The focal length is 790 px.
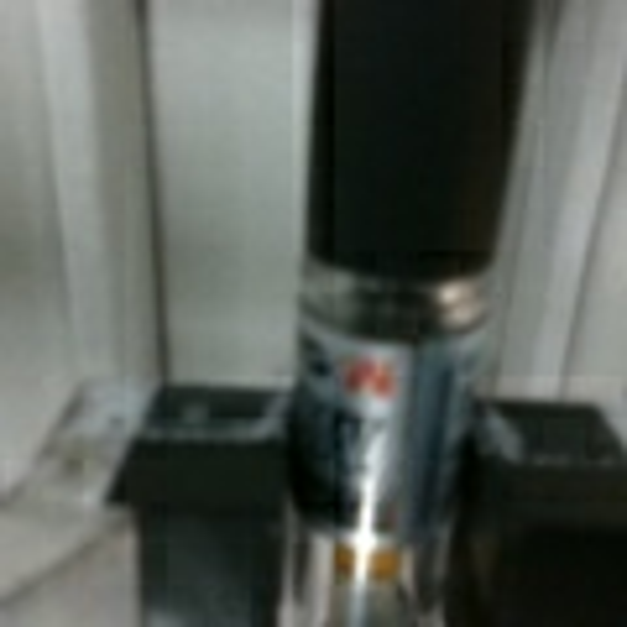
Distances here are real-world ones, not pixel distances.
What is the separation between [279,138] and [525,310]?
41 mm

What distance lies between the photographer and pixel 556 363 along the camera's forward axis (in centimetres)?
10.7

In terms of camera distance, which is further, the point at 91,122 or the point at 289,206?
the point at 289,206

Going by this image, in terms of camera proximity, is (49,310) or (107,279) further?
(49,310)

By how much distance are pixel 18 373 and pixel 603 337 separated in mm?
86

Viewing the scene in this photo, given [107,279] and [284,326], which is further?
[284,326]

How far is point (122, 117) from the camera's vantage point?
0.096 meters

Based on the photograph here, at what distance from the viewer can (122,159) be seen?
9.7 centimetres

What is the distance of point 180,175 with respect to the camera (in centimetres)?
10.7

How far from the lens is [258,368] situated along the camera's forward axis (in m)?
0.121

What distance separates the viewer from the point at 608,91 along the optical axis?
9.5 cm

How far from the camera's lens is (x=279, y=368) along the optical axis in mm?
120

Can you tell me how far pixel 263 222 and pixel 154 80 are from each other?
2.3 cm

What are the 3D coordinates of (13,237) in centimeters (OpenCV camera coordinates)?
(-4.6, -1.4, 11.2)

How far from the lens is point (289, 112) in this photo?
10.3 cm

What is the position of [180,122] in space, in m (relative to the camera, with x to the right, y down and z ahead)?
(-0.021, -0.028, 0.104)

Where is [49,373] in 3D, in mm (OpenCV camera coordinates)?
(-43, 5, 119)

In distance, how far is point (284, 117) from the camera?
0.339 feet

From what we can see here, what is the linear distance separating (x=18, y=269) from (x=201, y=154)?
32 millimetres

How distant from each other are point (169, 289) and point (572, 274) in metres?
0.056

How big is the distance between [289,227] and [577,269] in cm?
3.9
